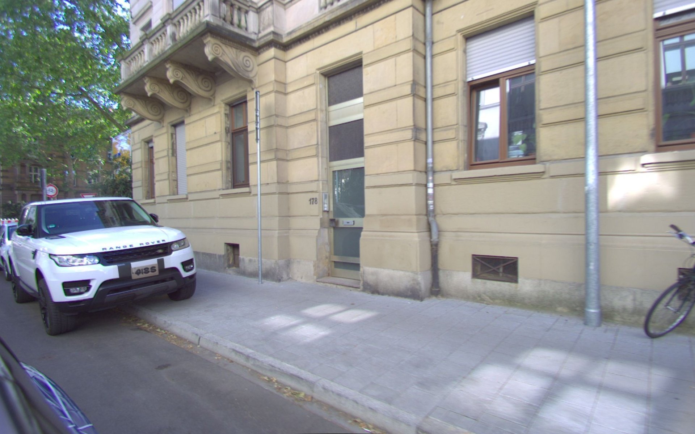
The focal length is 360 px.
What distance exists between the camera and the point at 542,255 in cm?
464

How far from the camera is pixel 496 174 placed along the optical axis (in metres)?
5.08

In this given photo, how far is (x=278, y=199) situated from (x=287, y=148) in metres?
1.06

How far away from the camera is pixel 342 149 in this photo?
22.5 feet

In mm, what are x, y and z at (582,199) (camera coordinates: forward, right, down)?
(4497, 2988, -194)

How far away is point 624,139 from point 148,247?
20.4 feet

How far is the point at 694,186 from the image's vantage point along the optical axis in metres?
3.81

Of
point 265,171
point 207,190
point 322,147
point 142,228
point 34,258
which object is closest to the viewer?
point 34,258

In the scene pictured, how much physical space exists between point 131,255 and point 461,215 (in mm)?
4774

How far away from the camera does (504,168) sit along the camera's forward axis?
17.5ft

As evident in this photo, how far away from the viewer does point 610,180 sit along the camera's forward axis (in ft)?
13.8

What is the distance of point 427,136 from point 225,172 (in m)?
5.11

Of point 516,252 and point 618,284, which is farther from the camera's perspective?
point 516,252

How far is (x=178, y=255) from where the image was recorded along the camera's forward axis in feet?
17.7

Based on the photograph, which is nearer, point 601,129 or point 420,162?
point 601,129

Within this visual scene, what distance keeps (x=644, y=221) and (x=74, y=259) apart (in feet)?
22.6

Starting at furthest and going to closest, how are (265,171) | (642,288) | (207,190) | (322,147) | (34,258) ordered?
(207,190) → (265,171) → (322,147) → (34,258) → (642,288)

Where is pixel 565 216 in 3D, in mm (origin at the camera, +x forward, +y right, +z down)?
(4615, 2861, 10)

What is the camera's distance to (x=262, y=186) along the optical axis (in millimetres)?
7433

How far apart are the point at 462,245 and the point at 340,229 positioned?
233 centimetres

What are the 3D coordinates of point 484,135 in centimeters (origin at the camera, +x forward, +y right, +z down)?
(561, 221, -121)

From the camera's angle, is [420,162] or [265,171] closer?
[420,162]

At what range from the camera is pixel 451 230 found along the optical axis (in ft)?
18.3
